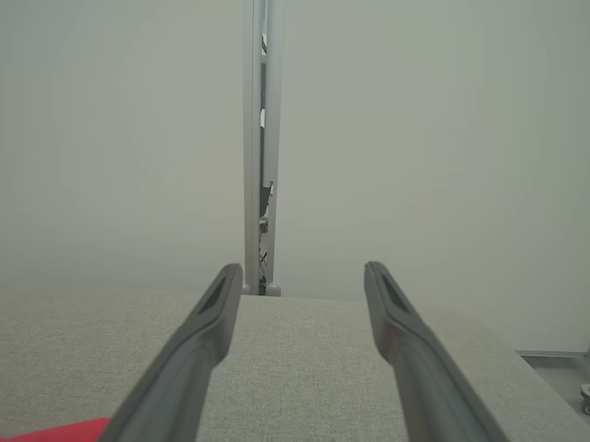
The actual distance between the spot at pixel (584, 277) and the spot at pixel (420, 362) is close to 98 centimetres.
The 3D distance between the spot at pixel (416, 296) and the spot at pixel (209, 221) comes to 54 centimetres.
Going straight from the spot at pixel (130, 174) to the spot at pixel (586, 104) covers 101 centimetres.
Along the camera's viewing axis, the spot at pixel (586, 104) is 63 centimetres out.
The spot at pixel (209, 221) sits 71 centimetres from the camera.
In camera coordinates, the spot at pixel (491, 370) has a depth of 33 centimetres.
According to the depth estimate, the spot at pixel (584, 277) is 74 centimetres from the camera.
